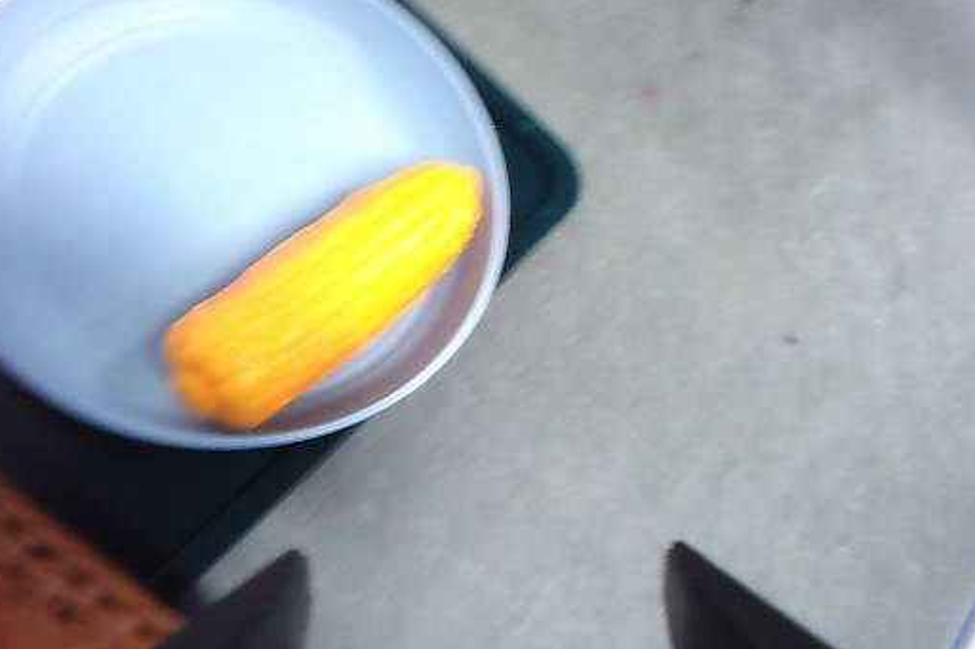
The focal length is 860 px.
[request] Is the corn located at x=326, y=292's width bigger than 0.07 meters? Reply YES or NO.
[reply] NO
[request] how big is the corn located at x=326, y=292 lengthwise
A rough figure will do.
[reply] Approximately 14 centimeters.
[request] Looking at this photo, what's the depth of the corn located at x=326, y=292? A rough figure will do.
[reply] Somewhere near 29 centimeters.
